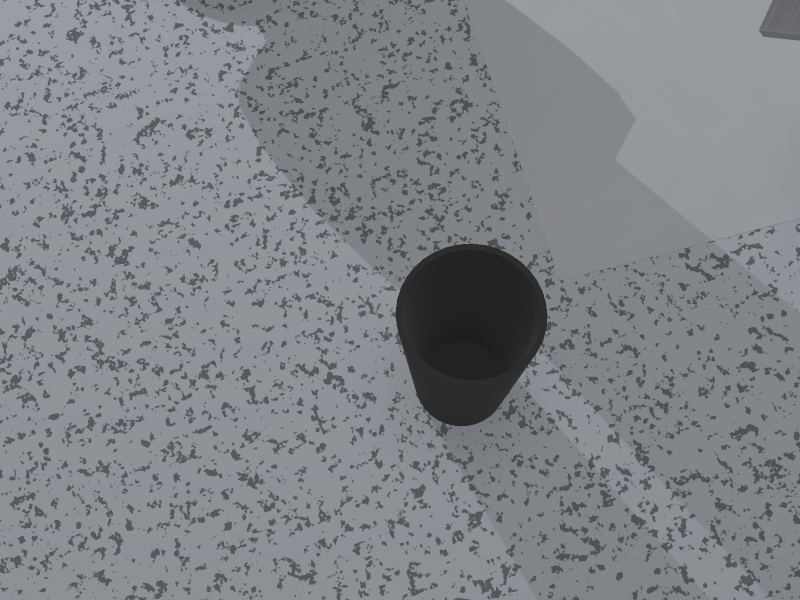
Q: Could you estimate how far the cup at column 469, row 329 is from the camera in cm? Answer in JSON.
A: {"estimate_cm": 71.1}
Q: Depth estimate for the spot at pixel column 716, row 589, please. In cm, please. Answer in JSON.
A: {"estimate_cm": 68.6}
Q: Give the depth of the spot at pixel column 443, row 279 relative to the camera. In cm, please. Answer in JSON.
A: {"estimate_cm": 65.4}
Q: Please report the distance between the lens and the spot at pixel column 459, row 414. In cm, please. Answer in JSON.
A: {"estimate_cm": 68.0}
Q: Which one is deeper in the image, the spot at pixel column 478, row 254 or the spot at pixel column 453, row 222? Answer in JSON.
A: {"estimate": "spot at pixel column 453, row 222"}
Q: Work out how far the spot at pixel column 453, row 222 is from the spot at pixel column 478, row 254. In cm, please. Answer in JSON.
A: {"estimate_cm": 12.1}
